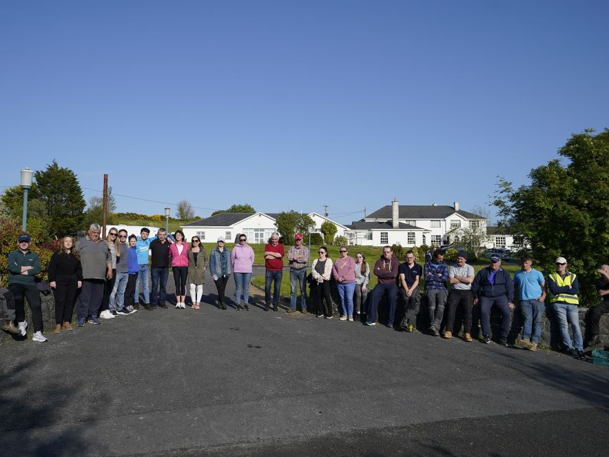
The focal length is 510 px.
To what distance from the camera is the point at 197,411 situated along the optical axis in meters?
5.53

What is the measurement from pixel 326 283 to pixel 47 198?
2034 inches

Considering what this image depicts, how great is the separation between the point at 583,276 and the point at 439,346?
552cm

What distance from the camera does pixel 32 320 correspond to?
8.82 metres

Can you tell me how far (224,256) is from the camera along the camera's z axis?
1314 cm

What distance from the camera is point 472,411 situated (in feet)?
19.5

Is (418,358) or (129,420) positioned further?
(418,358)

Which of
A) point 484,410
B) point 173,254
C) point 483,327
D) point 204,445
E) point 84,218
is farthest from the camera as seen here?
point 84,218

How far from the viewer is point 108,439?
4679mm

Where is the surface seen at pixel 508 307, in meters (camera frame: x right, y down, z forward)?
(3.97, 1.54, 10.26)

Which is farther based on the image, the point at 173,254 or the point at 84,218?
the point at 84,218

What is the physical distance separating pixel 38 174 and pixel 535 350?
56.7m

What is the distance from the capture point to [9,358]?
739cm

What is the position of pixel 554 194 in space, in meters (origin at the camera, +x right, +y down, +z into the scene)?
(6.17, -0.83, 12.99)

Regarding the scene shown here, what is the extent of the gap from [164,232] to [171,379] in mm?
6362

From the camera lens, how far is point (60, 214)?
181 feet

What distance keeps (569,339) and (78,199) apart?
5596cm

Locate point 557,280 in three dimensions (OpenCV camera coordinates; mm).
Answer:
(4777, 978, 9965)

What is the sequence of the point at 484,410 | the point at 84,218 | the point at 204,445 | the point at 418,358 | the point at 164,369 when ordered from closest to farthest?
the point at 204,445, the point at 484,410, the point at 164,369, the point at 418,358, the point at 84,218

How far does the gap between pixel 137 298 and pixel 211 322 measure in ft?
11.0

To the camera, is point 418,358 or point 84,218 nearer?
point 418,358

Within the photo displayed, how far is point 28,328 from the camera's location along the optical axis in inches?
351

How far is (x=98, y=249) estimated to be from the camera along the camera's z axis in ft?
33.3
